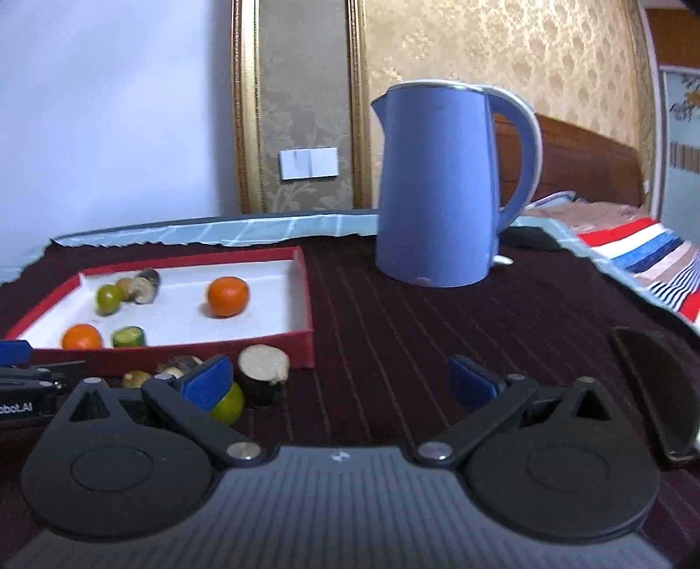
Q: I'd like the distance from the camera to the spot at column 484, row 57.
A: about 98.3 centimetres
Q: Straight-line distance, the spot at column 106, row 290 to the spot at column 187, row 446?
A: about 33.6 centimetres
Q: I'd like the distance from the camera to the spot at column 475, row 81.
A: about 101.2 centimetres
